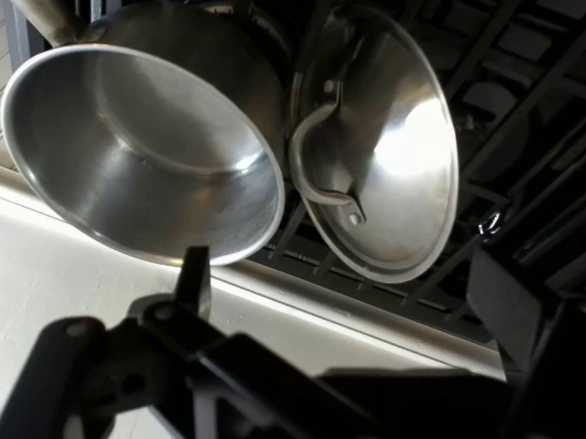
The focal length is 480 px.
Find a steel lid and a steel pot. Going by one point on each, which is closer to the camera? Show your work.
Steel lid: pixel (386, 162), depth ≈ 30.4 cm
Steel pot: pixel (142, 136), depth ≈ 42.2 cm
Depths: 30.4 < 42.2
Closer: steel lid
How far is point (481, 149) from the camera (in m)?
0.356
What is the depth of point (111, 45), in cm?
25.2
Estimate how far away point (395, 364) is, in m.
0.596
